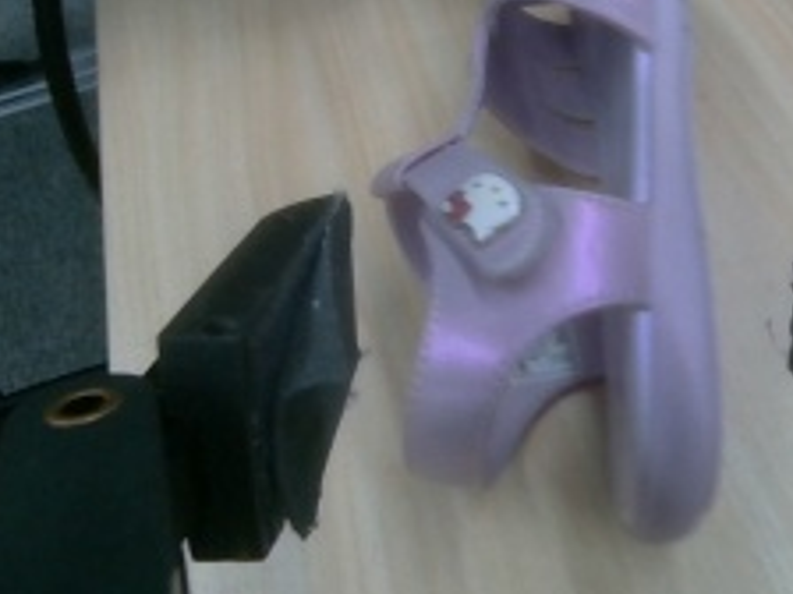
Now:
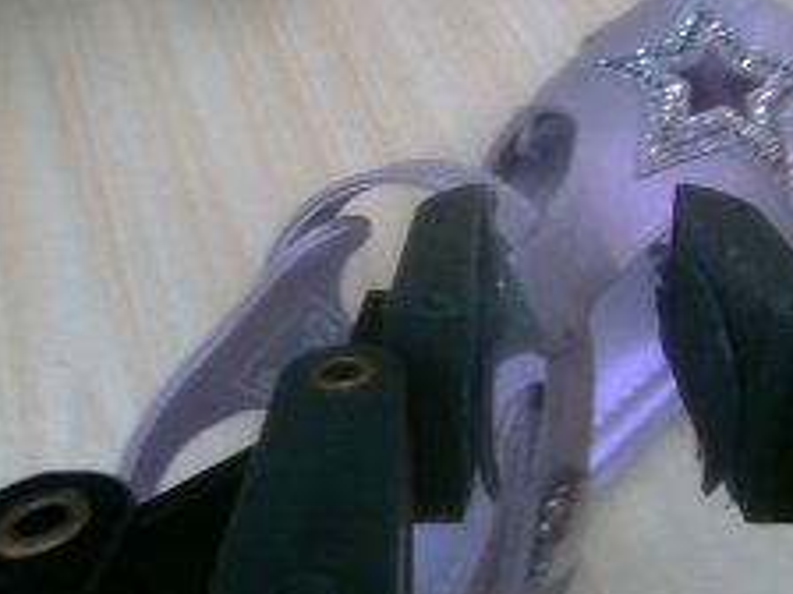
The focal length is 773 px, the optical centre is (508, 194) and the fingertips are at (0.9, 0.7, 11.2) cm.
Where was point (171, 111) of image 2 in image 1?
[415, 87]
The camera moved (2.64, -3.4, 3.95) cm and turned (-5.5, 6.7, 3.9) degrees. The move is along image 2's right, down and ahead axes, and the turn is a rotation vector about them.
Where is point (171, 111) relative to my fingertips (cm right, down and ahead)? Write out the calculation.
Match in image 1: (415, 87)
Lens distortion: small
Corrected for the turn = (415, 87) rotated by (5.5, -6.7, -3.9) degrees = (309, 17)
Disparity in x = 309 − 171 = 138 px
Pixels from centre = 309 − 508 = -199 px
Depth = (focal length × move right − pixels from centre × move ahead) / disparity = (773 × 2.64 − (-199) × 3.95) / 138 = (2040.72 − (-786.05)) / 138 = 2826.77 / 138 = 20.5 cm
Right of the camera = (x − centre x) × depth / focal length = (171 − 508) × 20.5 / 773 = -8.9 cm
Down from the camera = (y − centre y) × depth / focal length = (111 − 194) × 20.5 / 773 = -2.2 cm
From the fingertips = (right, down, depth) − fingertips = (-8.9, -2.2, 20.5) − (0.9, 0.7, 11.2) = (-9.8, -2.9, 9.3) cm
Is that point where the fingertips would close? no
